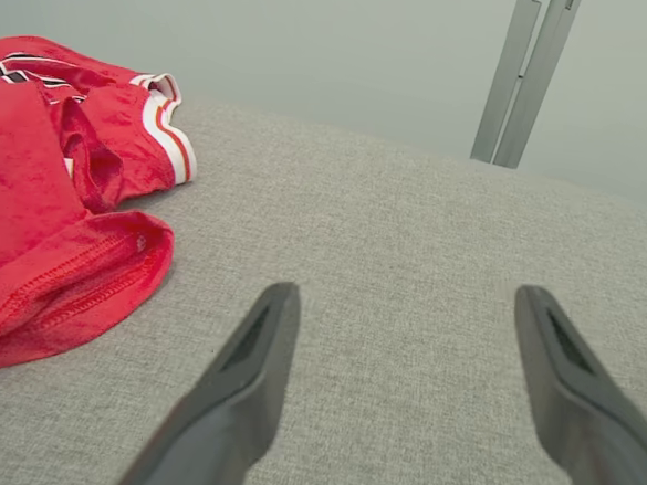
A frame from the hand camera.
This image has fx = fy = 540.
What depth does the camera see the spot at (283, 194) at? 34.5 centimeters
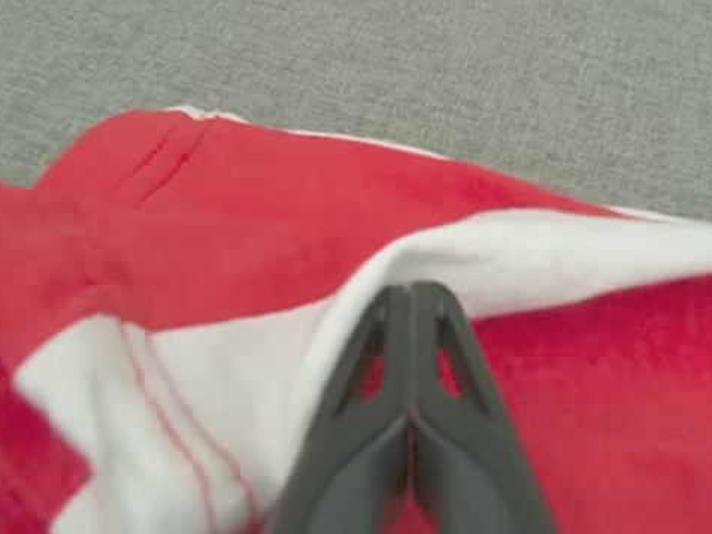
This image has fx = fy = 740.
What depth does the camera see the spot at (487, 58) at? 19.8 centimeters
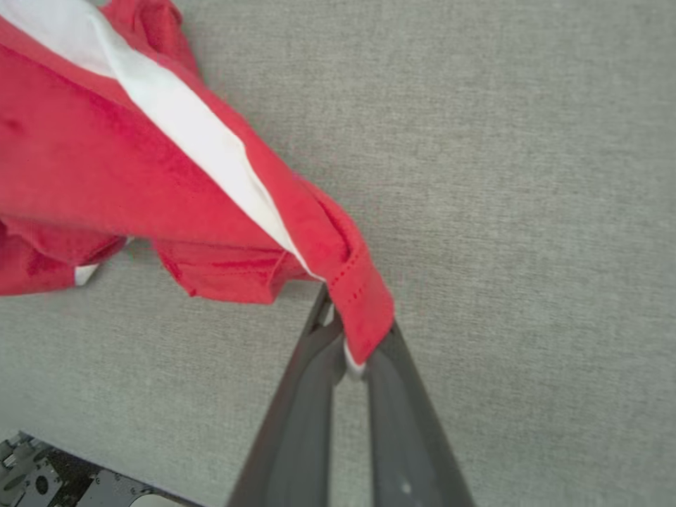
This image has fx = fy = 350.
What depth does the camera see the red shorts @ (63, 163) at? 12.5 centimeters
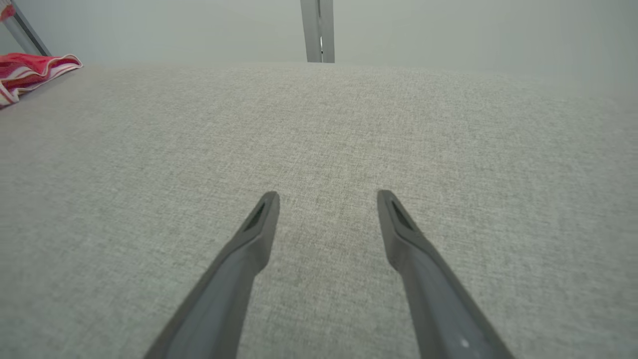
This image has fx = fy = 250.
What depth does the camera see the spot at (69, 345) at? 9.5 centimeters
